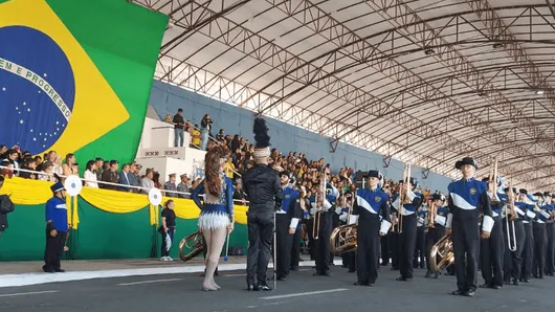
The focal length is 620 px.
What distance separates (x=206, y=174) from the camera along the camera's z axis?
9031 mm

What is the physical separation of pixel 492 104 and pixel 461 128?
7.36 metres

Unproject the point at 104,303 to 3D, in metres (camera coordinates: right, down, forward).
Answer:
(-1.94, 1.64, 6.83)

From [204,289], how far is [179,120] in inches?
712

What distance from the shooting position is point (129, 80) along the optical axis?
18.5 meters

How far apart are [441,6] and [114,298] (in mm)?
27441

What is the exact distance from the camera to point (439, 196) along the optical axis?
16667 mm

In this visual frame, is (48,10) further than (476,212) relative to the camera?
Yes

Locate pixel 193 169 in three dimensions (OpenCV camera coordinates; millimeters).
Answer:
(-3276, 509, 23902)

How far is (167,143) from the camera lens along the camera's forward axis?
25.3m

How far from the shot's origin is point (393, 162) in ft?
181

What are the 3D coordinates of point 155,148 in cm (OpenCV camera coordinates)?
(-490, -31, 2466)

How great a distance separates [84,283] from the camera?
9.63 metres

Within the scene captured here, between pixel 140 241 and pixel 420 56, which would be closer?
pixel 140 241

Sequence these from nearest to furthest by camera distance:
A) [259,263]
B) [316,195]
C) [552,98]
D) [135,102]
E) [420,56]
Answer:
[259,263] < [316,195] < [135,102] < [420,56] < [552,98]

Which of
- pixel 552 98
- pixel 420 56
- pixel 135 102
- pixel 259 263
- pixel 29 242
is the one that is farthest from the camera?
pixel 552 98

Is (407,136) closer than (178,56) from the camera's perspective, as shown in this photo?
No

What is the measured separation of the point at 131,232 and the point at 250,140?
2299 centimetres

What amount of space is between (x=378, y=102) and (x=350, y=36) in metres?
9.78

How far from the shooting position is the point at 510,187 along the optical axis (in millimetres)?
13300

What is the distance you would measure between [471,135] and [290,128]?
25.4 m

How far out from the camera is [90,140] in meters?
17.4

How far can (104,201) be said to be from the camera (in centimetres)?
1472
